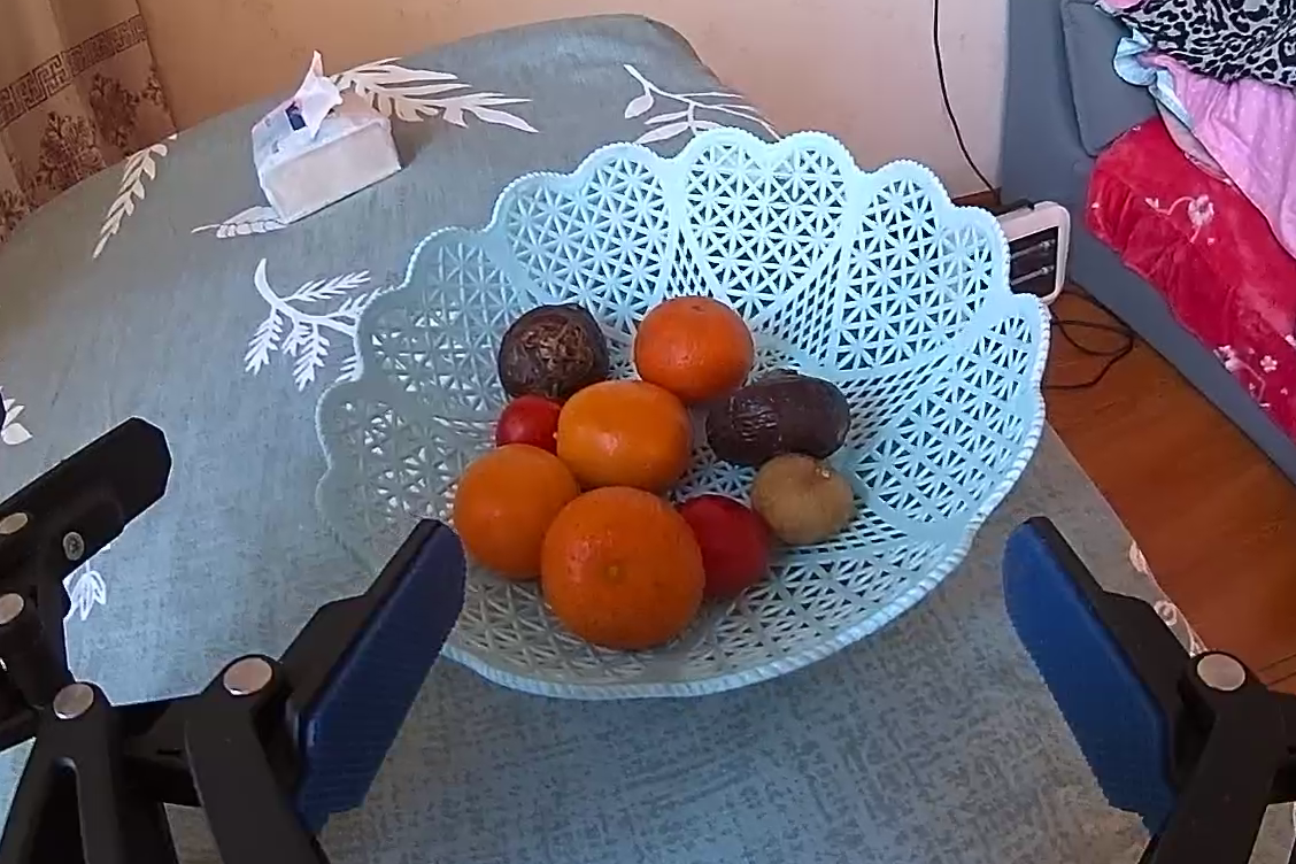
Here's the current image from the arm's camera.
1. To nest the dark round fruit at pixel (553,351) onto the avocado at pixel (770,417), which horizontal direction must the dark round fruit at pixel (553,351) move as the camera sees it: right or left?
right
2. If the avocado tows the dark round fruit at pixel (553,351) behind it, which way is the pair heading in the image, right or left?
right
3. To bring the light blue lattice basket at pixel (859,278) to the middle of the view, should the image content be dragged left or right?
left
